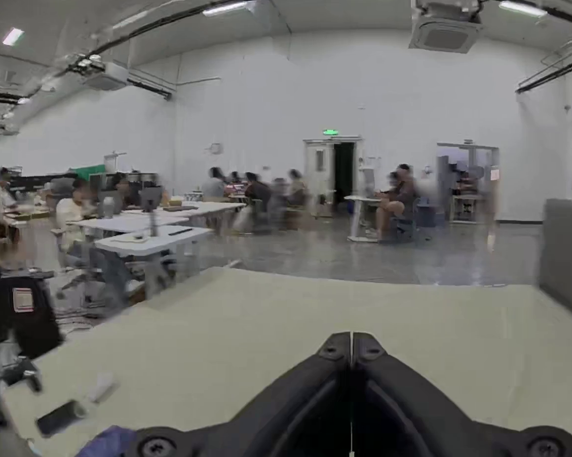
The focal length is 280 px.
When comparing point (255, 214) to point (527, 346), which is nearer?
point (527, 346)

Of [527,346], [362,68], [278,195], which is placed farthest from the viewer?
[362,68]

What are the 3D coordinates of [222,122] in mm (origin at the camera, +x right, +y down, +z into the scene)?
(-1978, -3074, 7856)

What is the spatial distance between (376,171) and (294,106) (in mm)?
2846

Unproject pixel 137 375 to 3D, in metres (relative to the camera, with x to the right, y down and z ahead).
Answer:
(-0.478, 0.444, 0.729)

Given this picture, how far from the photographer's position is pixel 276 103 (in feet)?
23.908

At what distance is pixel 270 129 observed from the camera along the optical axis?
24.457 ft

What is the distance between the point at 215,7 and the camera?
3357 mm

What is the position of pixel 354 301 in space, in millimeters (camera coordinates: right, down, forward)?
(303, 341, 1235)

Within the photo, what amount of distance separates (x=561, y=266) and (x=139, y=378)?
174.1cm

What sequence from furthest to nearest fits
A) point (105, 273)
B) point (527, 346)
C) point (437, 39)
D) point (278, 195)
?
point (278, 195) → point (437, 39) → point (105, 273) → point (527, 346)

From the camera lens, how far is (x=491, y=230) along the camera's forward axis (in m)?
5.158

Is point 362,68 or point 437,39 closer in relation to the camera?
point 437,39

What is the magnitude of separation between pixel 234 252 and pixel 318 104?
4872mm

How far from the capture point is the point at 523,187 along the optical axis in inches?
216.79

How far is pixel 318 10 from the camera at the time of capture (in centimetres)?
553.5

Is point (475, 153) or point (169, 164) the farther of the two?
point (169, 164)

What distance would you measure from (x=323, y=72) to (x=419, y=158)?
3.469m

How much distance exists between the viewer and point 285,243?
4.614m

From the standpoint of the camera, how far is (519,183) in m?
5.533

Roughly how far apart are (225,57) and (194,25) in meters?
1.538

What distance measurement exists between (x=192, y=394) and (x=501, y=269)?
11.688ft

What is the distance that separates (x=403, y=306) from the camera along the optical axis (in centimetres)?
114.3
